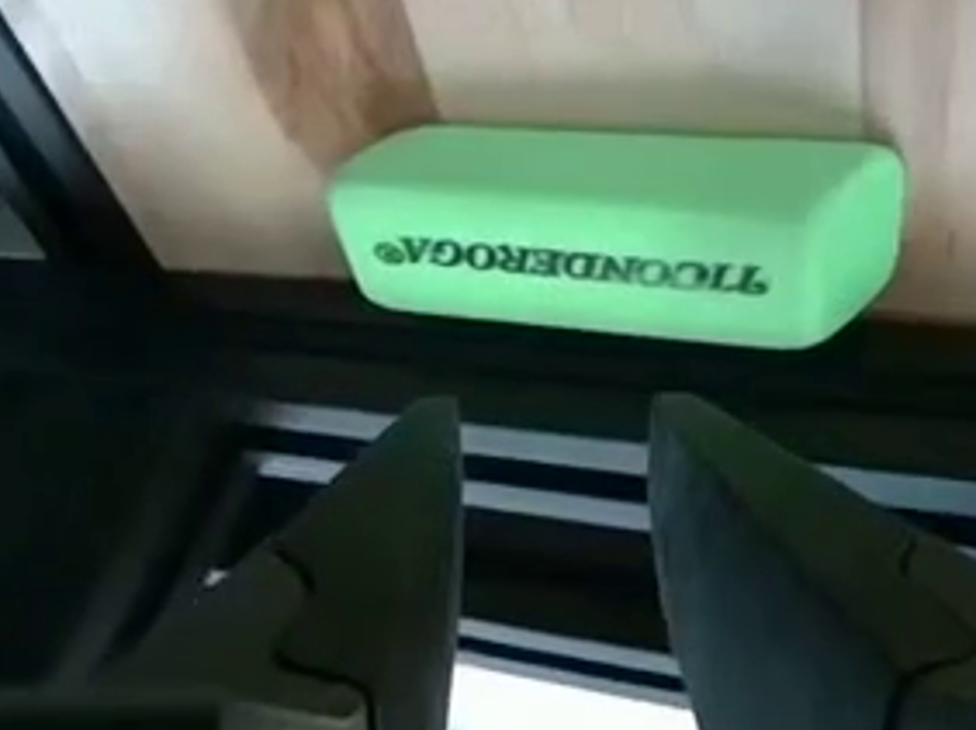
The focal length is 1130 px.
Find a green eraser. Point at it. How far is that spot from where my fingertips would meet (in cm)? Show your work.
Where the fingertips would meet: pixel (579, 458), depth ≈ 10.9 cm
Green eraser: pixel (617, 230), depth ≈ 11.4 cm
Forward = object depth - fingertip depth = 11.4 - 10.9 = 0.5 cm
Right of the fingertips ≈ 0.4 cm
Down from the fingertips ≈ -2.2 cm
Straight-line distance = √(forward² + right² + down²) = √(0.5² + 0.4² + (-2.2)²) = 2.3 cm
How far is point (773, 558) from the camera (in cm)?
7.6
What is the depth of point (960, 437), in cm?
11.5
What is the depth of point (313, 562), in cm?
7.2
